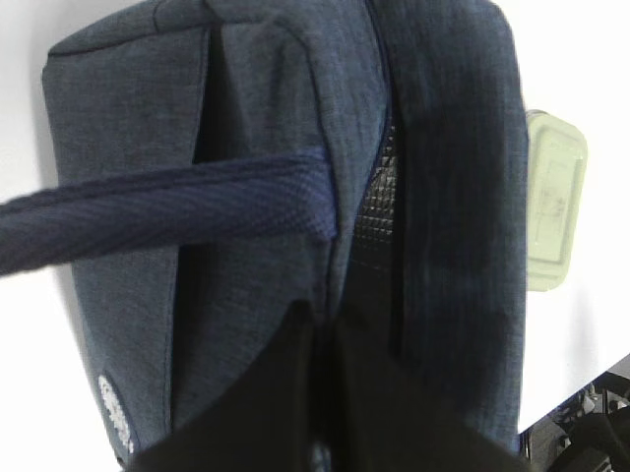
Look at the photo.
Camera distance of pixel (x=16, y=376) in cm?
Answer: 25.2 centimetres.
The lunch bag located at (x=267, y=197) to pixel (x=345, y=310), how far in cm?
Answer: 3.2 centimetres.
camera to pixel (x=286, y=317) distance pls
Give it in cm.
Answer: 10.7 centimetres.
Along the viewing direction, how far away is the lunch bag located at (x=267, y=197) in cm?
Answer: 10.6 centimetres.
